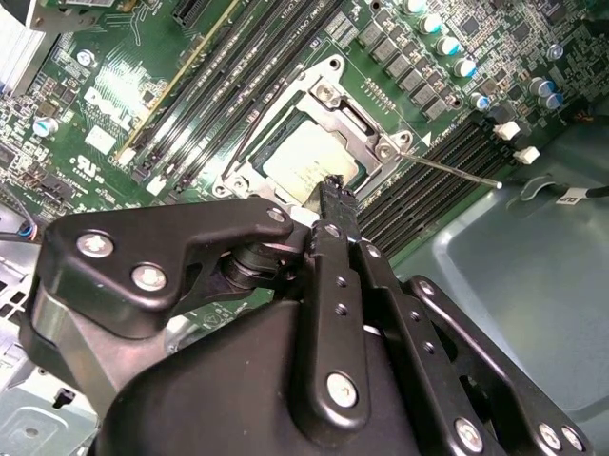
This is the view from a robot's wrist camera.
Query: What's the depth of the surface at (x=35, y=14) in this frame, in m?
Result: The surface at (x=35, y=14) has a depth from the camera of 0.119 m.
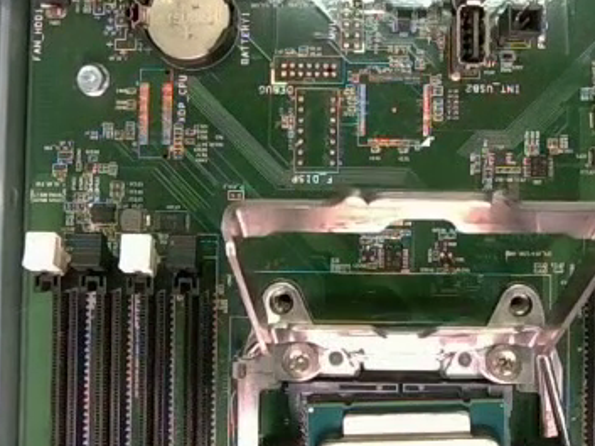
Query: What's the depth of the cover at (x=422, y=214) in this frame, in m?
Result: The cover at (x=422, y=214) has a depth from the camera of 0.156 m.
